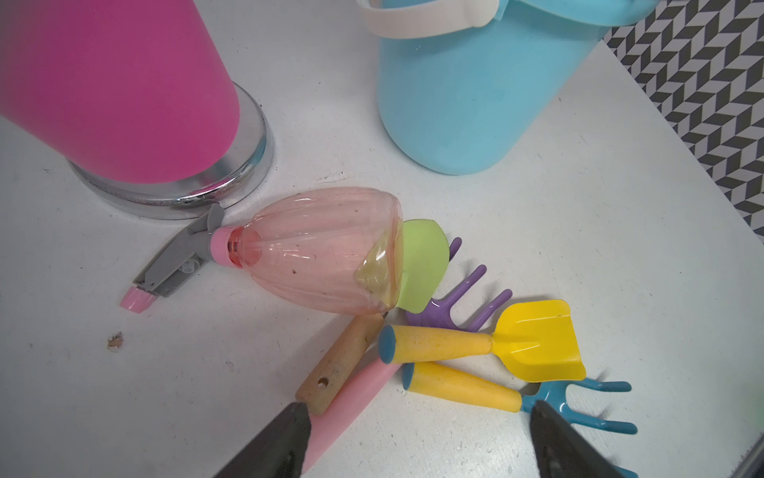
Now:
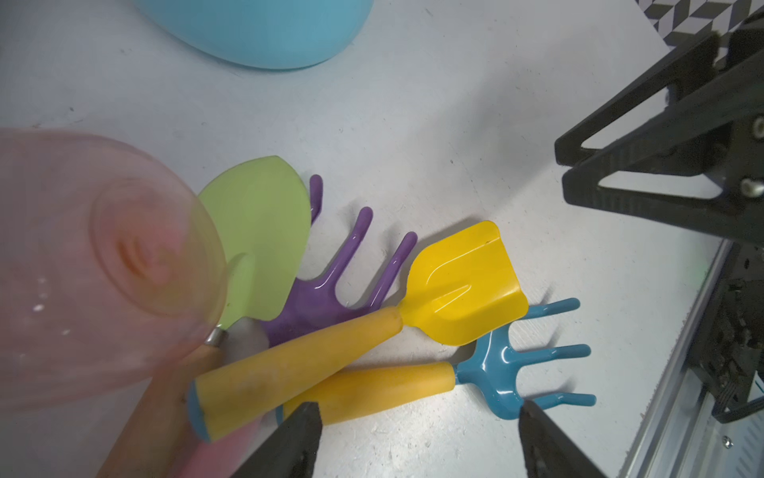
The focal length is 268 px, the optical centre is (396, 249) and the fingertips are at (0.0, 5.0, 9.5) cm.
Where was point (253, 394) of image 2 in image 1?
[415, 345]
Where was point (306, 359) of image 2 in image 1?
[440, 340]
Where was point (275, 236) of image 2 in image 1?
[424, 265]
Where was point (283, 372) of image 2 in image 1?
[429, 341]
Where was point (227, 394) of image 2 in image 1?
[406, 338]
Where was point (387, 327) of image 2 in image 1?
[483, 345]
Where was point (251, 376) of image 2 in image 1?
[416, 335]
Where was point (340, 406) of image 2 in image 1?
[438, 385]
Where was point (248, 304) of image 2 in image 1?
[403, 300]
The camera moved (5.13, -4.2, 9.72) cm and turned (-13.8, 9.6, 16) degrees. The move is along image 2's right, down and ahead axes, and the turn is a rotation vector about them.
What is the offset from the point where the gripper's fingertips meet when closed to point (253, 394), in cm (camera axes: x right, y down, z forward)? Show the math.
In image 1: (415, 345)
Lens distortion: small
With the camera's turn undone = (415, 345) rotated by (13.8, -9.6, -16) degrees = (386, 275)
Shift in x = 386 - 253 = 133 px
Pixels from centre = 386 - 396 = -10 px
Depth = (focal length * move right - pixels from centre * move ahead) / shift = (268 * 5.13 - (-10) * 9.72) / 133 = (1374.84 - (-97.2)) / 133 = 1472.04 / 133 = 11.1 cm
Right of the camera ~ -6.0 cm
Down from the camera ~ 5.7 cm
Offset = (right, down, depth) - fingertips = (-6.0, 5.7, 11.1) - (0.0, 5.0, 9.5) = (-6.0, 0.7, 1.6) cm
Is that point where the fingertips would close? no
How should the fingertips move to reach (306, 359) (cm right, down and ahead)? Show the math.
In image 1: (440, 340)
Lens distortion: small
With the camera's turn undone = (440, 340) rotated by (13.8, -9.6, -16) degrees = (407, 263)
Shift in x = 407 - 306 = 101 px
Pixels from centre = 407 - 396 = 11 px
Depth = (focal length * move right - pixels from centre * move ahead) / shift = (268 * 5.13 - 11 * 9.72) / 101 = (1374.84 - 106.92) / 101 = 1267.92 / 101 = 12.6 cm
Right of the camera ~ -4.2 cm
Down from the camera ~ 4.8 cm
Offset = (right, down, depth) - fingertips = (-4.2, 4.8, 12.6) - (0.0, 5.0, 9.5) = (-4.2, -0.2, 3.1) cm
Is that point where the fingertips would close? no
